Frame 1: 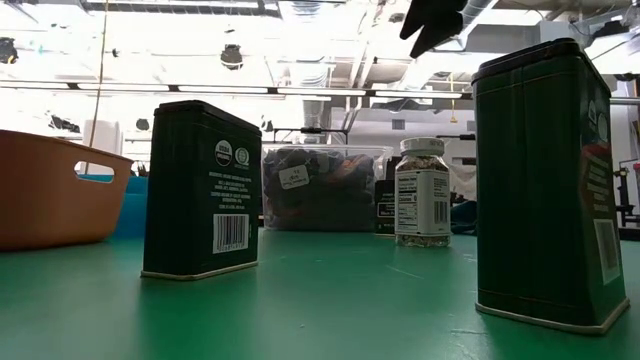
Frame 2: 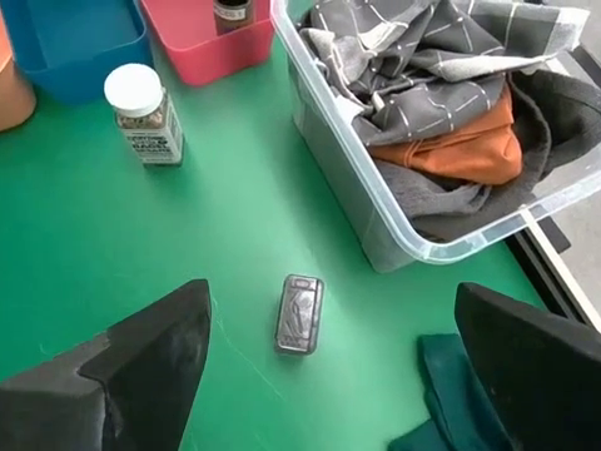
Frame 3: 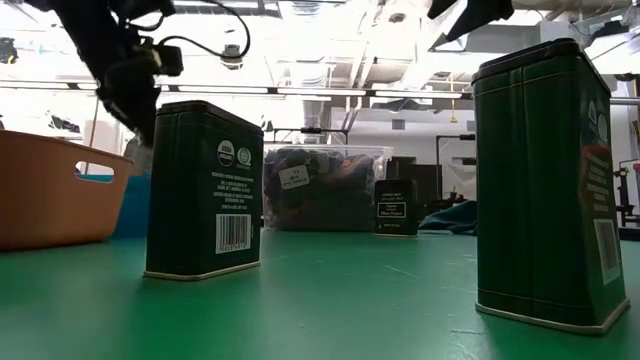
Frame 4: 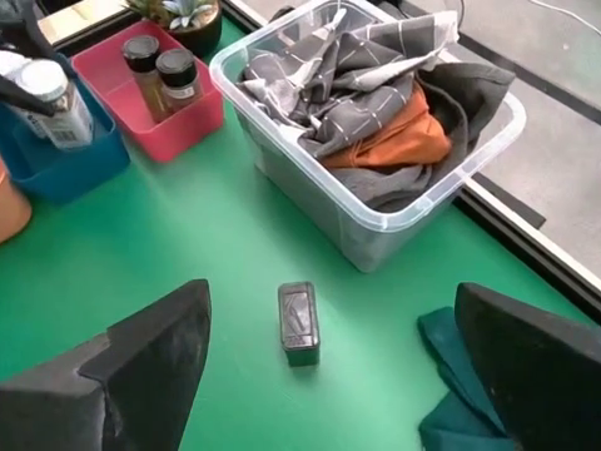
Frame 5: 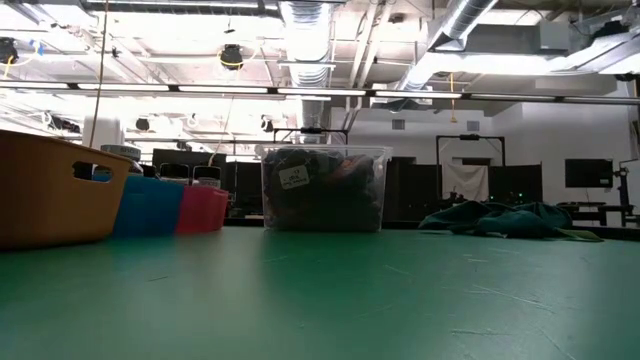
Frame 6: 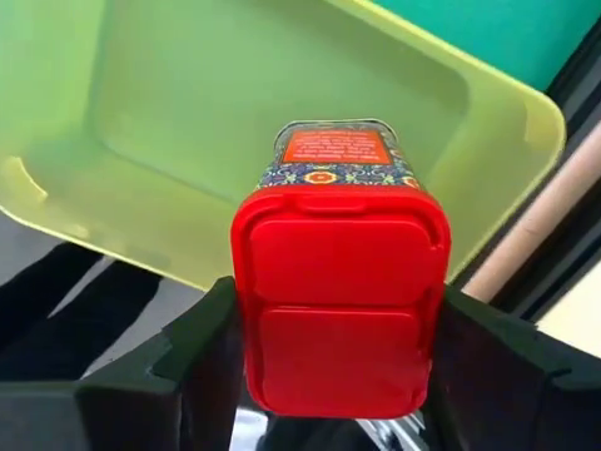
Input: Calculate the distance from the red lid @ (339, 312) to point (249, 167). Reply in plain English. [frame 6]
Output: My estimate is 5.5 inches.
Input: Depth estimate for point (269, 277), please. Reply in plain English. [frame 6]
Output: That's 3.4 inches.
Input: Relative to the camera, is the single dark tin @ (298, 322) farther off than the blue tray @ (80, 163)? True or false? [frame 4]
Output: false
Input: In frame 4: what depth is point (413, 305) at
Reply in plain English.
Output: Somewhere near 16.7 inches.
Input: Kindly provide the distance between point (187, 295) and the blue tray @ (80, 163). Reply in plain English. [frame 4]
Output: 17.8 inches
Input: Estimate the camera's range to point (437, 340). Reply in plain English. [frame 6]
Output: 3.7 inches or so.
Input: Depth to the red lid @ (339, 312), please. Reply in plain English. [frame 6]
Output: It's about 3.5 inches away.
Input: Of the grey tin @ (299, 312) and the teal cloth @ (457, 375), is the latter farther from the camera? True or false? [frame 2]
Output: true
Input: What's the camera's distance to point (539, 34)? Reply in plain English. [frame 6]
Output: Around 6.9 inches.
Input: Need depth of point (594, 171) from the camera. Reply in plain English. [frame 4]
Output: Depth: 61.4 inches.
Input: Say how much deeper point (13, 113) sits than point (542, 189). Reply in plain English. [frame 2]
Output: The gap is 4.1 inches.
